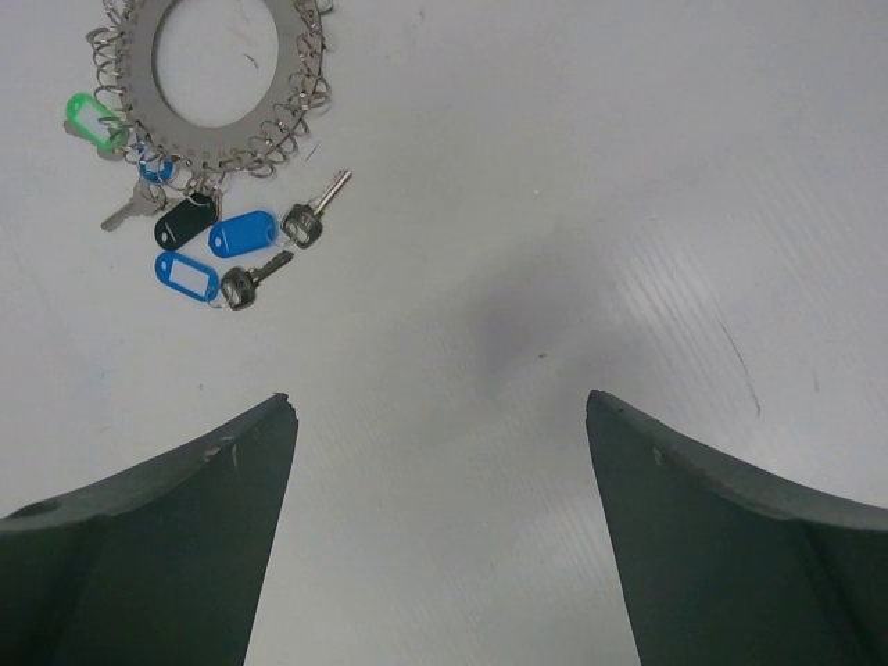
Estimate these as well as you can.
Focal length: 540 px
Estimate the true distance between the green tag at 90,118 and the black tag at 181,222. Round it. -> about 10 cm
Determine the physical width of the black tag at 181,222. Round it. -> about 2 cm
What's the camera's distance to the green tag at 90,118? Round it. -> about 35 cm
